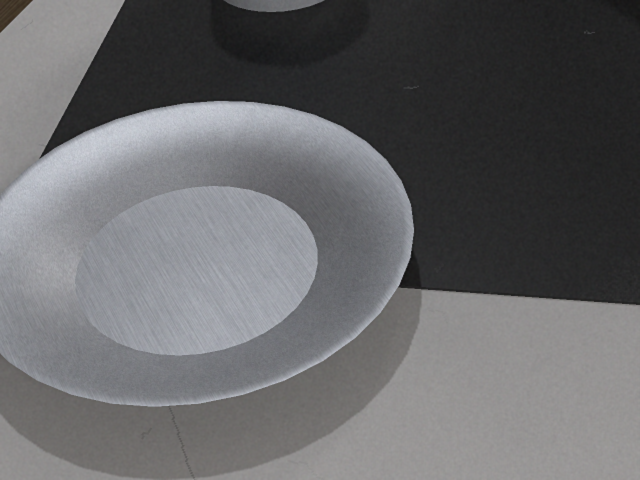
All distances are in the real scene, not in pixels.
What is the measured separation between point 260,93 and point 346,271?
121mm

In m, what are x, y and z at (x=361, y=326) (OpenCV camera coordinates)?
(0.012, 0.026, 0.368)

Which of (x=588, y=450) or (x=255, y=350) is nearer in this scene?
(x=588, y=450)

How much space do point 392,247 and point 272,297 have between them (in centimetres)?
4.2

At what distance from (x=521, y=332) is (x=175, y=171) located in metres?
0.140

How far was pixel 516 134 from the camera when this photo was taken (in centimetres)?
45.9

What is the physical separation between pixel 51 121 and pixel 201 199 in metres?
0.088

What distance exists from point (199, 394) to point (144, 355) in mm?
37

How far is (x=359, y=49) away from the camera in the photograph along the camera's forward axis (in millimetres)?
509

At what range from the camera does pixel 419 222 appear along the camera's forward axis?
0.427 m

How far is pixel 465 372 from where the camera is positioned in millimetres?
377

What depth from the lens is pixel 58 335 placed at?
1.262 ft

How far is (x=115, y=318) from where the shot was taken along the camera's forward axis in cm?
39.8

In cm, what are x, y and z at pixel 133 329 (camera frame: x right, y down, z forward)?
(-6.0, 2.9, 39.4)

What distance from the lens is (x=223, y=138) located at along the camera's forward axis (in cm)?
45.0

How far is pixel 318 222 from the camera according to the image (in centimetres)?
42.2

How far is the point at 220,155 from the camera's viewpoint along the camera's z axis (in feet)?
1.468

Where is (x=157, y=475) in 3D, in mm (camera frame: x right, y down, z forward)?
(-47, 68, 357)

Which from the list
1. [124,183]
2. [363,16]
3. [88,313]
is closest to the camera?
[88,313]

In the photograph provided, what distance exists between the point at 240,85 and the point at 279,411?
17.0cm

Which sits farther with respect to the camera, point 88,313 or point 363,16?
point 363,16

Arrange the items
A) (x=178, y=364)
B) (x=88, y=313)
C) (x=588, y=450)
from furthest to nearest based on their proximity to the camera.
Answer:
(x=88, y=313) > (x=178, y=364) > (x=588, y=450)
